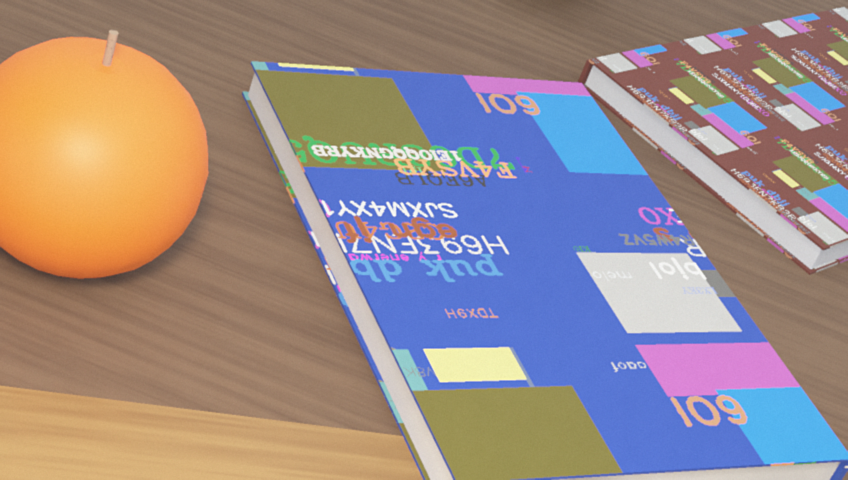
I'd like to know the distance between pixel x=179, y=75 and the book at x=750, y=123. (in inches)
8.9 inches

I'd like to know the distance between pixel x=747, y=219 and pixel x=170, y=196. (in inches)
9.9 inches

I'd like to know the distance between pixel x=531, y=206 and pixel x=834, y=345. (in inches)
4.6 inches

